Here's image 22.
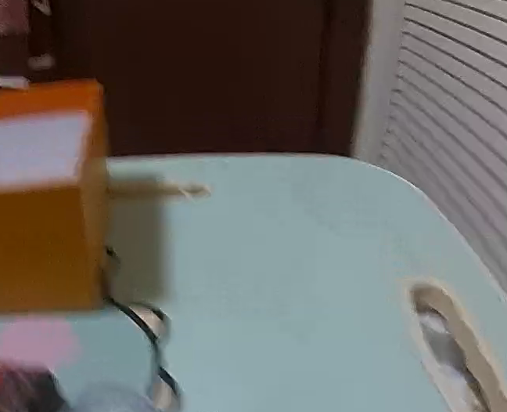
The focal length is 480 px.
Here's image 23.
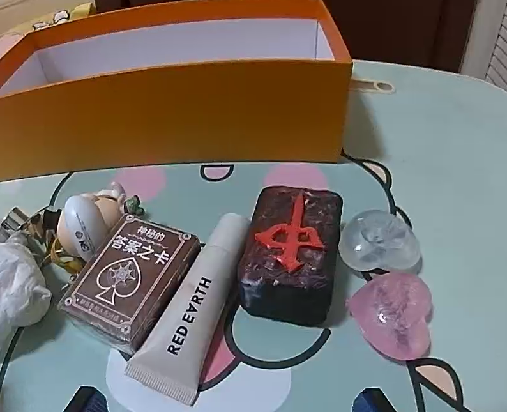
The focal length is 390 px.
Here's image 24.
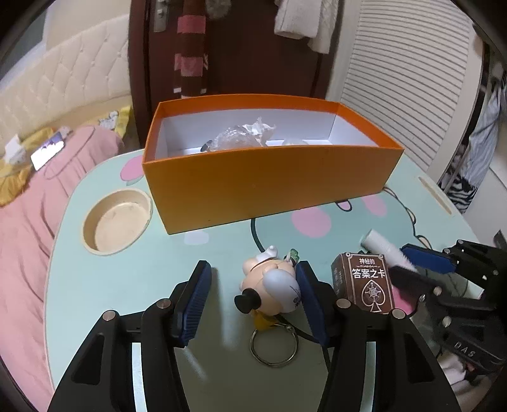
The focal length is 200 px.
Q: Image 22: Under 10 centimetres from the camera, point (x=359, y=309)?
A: no
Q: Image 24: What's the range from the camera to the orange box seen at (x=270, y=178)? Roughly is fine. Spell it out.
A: thirteen centimetres
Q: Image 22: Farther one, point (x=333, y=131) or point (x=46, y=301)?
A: point (x=333, y=131)
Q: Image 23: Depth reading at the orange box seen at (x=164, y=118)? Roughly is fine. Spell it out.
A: twenty-one centimetres
